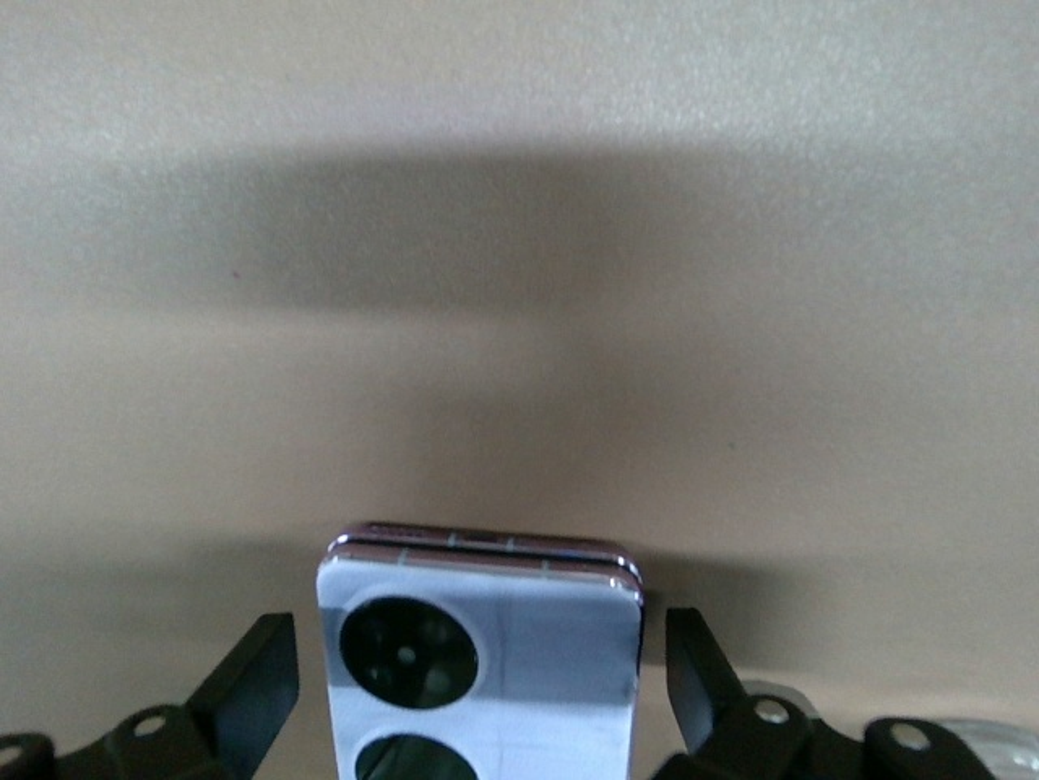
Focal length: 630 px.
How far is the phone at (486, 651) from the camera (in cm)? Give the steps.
Actual size ~ 6.9 cm
Edge pixels: (325, 651), (638, 651)
Size in the image = 638 - 325 = 313 px
Distance = focal length * actual size / size in the image = 630 * 6.9 / 313 = 13.9 cm
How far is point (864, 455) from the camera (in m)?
0.124
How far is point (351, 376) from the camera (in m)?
0.133
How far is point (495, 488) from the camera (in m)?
0.137
